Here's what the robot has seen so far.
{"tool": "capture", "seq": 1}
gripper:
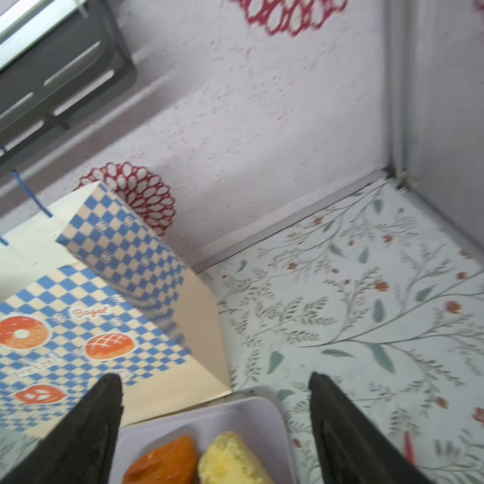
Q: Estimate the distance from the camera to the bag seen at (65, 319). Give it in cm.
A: Around 24.9 centimeters.
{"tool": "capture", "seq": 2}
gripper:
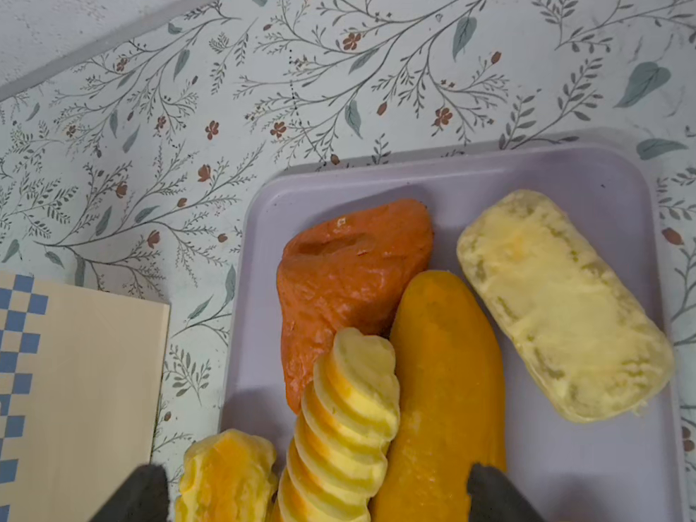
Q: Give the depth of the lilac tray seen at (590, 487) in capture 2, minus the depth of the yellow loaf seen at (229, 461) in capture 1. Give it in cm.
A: -4.4 centimeters.
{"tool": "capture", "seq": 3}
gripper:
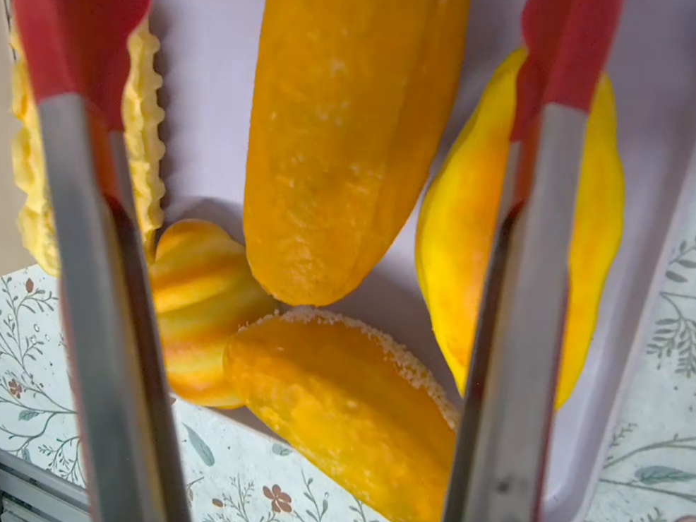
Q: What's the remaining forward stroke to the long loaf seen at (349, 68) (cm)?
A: Around 8.6 centimeters.
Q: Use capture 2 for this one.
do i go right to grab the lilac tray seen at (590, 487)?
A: Yes.
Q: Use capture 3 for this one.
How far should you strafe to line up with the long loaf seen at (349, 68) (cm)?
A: 1.1 centimeters right.
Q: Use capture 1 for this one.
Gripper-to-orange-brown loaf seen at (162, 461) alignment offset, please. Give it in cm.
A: 6.5 centimeters left, 30.2 centimeters down.
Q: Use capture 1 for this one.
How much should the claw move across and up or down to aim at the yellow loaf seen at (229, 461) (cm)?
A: 1.7 centimeters right, 23.8 centimeters down.
